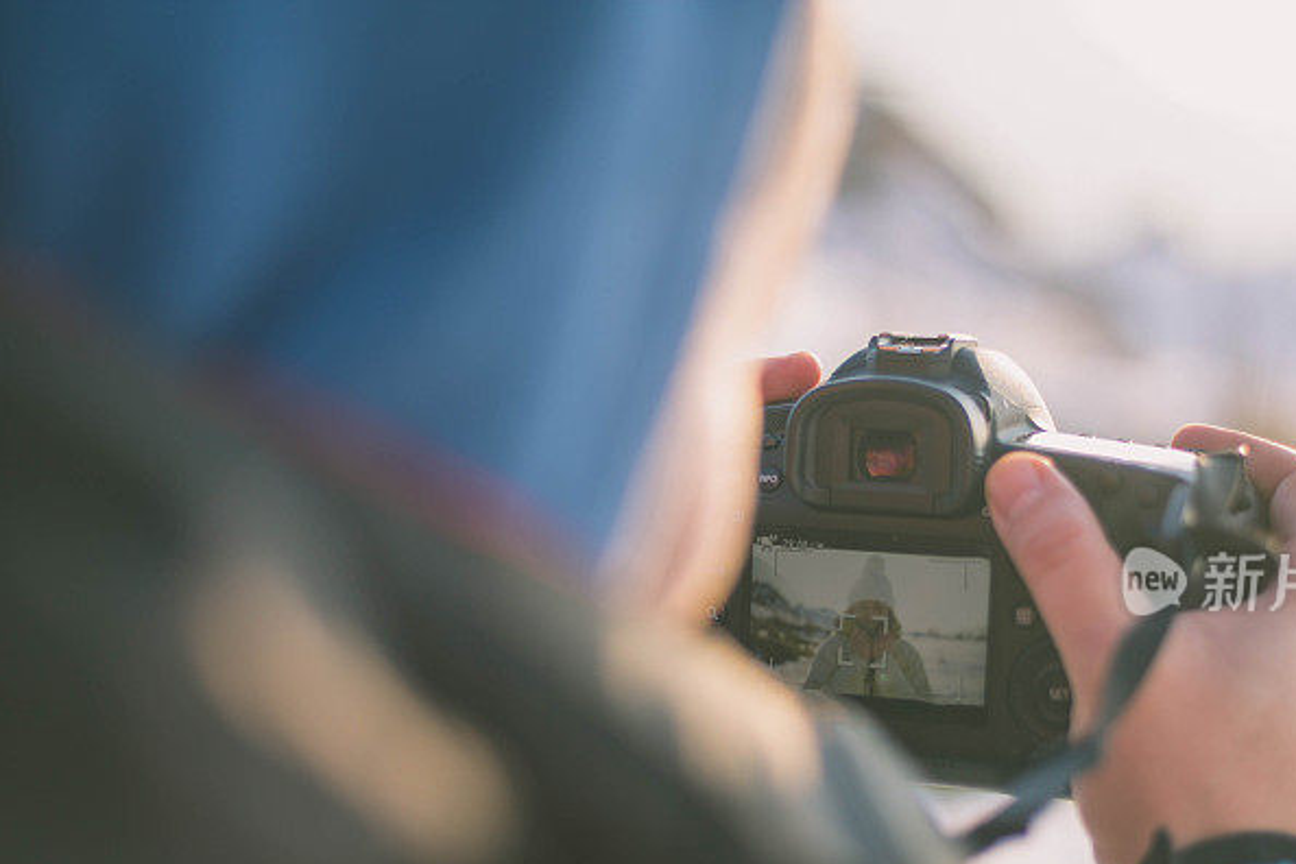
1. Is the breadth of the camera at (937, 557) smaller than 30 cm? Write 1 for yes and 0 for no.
1
